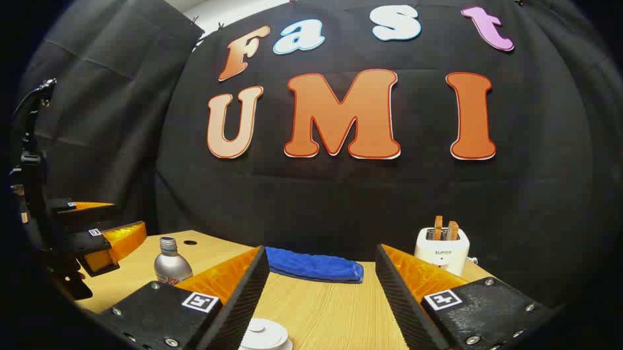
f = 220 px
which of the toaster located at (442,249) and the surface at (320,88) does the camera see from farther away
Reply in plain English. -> Of the toaster located at (442,249) and the surface at (320,88), the camera is farther from the surface at (320,88).
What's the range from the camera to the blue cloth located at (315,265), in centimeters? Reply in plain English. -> In this image, the depth of the blue cloth located at (315,265) is roughly 56.2 centimeters.
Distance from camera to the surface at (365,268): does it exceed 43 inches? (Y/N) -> N
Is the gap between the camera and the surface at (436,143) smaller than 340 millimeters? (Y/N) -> N
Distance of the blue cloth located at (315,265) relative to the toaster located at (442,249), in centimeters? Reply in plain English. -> The direct distance between the toaster located at (442,249) and the blue cloth located at (315,265) works out to 35.7 centimeters.
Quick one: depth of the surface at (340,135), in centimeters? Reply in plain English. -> The range from the camera to the surface at (340,135) is 60.0 centimeters.
